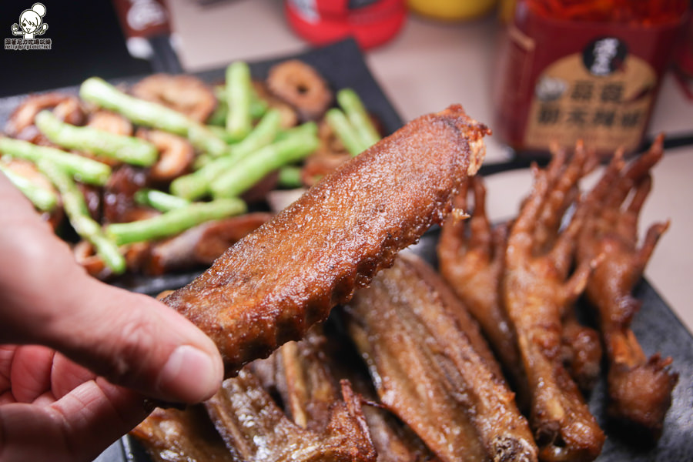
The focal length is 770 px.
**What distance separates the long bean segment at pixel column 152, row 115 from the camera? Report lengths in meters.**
~0.318 m

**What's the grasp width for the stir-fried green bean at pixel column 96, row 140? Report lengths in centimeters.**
~0.9 cm

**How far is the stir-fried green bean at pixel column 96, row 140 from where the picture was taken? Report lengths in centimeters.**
~30.3 cm

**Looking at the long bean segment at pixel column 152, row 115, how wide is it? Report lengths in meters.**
~0.010 m

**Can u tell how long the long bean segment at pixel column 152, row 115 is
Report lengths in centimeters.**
~6.5 cm

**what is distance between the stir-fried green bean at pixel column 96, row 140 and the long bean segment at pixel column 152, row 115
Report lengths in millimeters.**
~26 mm

